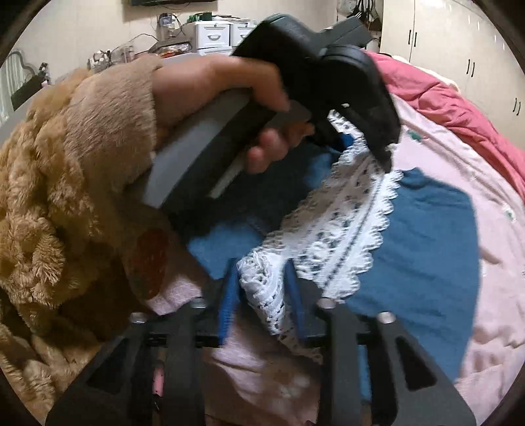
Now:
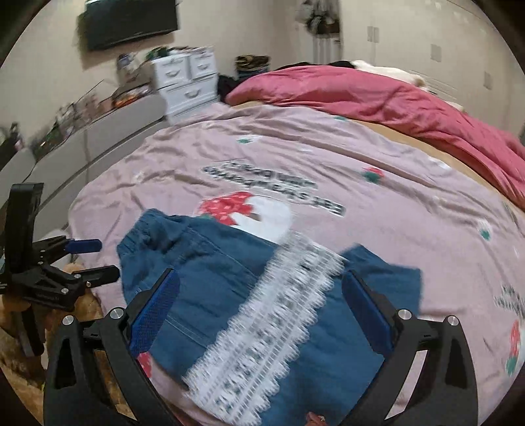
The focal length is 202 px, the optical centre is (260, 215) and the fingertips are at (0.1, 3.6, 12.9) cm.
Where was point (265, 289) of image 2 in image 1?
[332, 185]
